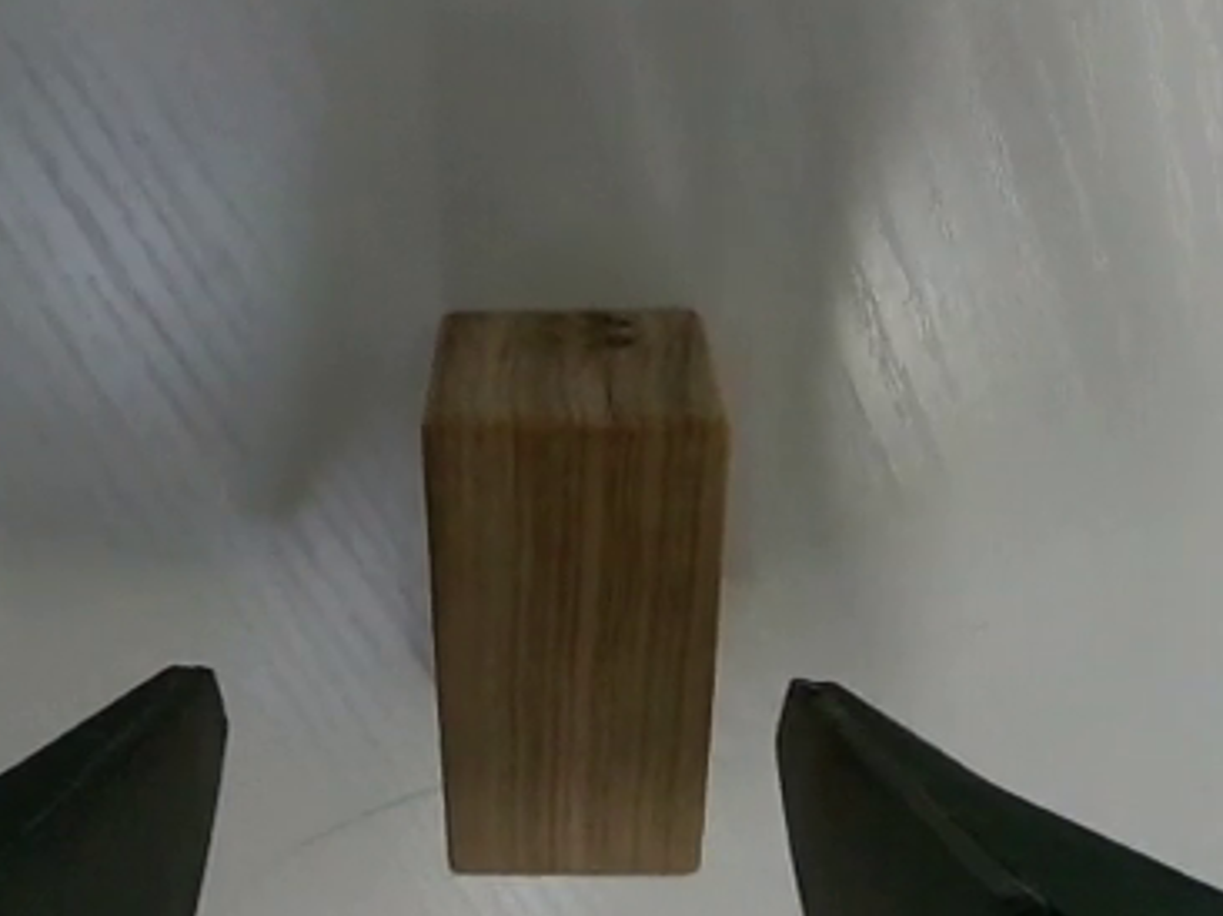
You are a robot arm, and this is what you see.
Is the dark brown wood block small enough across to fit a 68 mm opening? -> Yep.
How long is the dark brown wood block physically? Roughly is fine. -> 62 mm.
